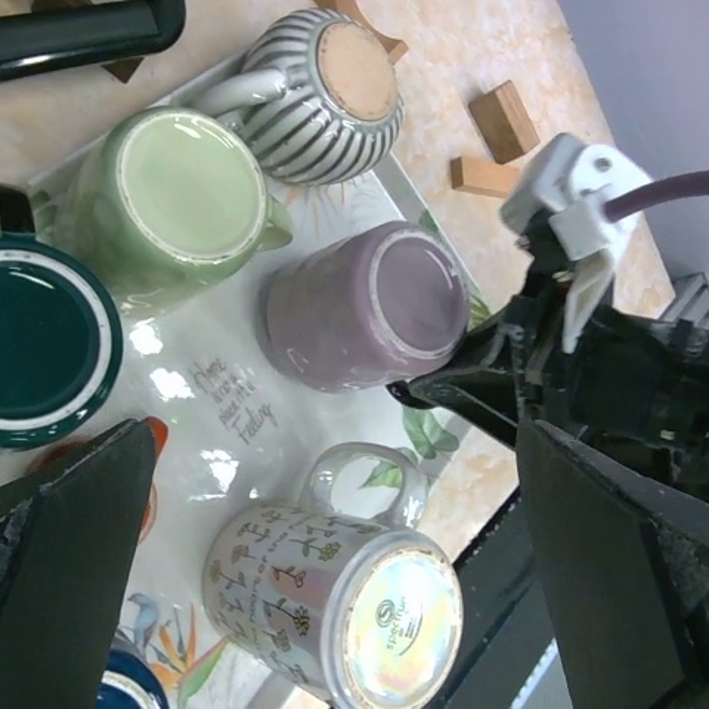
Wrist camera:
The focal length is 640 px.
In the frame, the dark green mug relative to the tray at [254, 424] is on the left.
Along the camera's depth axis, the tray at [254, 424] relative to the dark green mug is farther.
